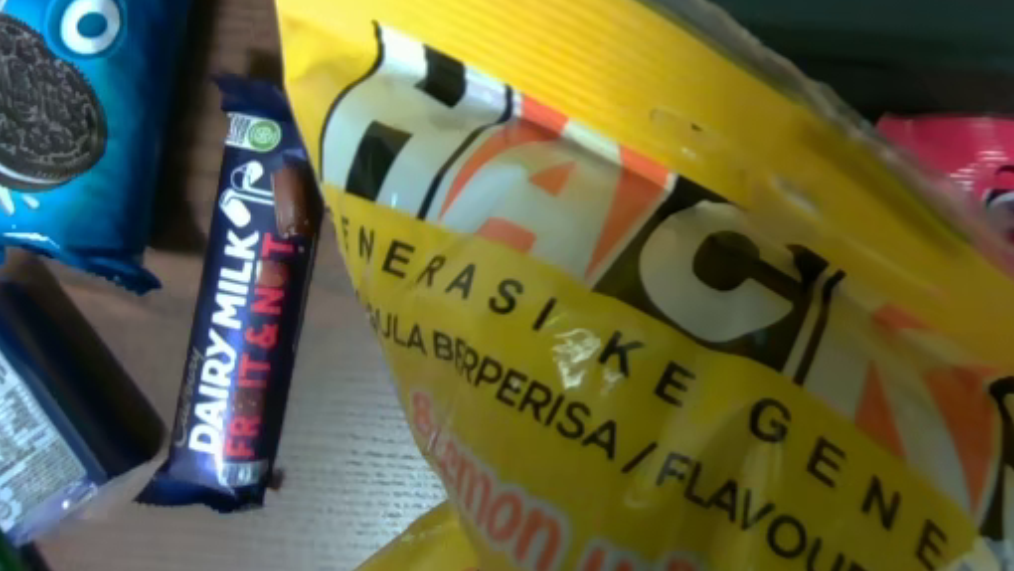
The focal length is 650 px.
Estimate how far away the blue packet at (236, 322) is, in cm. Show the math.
Real span: about 13.4 cm
Edges: (203, 501), (280, 93)
Span in the image = sqrt((280 - 203)^2 + (501 - 93)^2) = 415 px
Distance from the camera = focal length * real span / span in the image = 650 * 13.4 / 415 = 21.0 cm
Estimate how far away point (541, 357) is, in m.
0.06
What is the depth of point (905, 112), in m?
0.16
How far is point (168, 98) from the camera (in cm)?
20.2
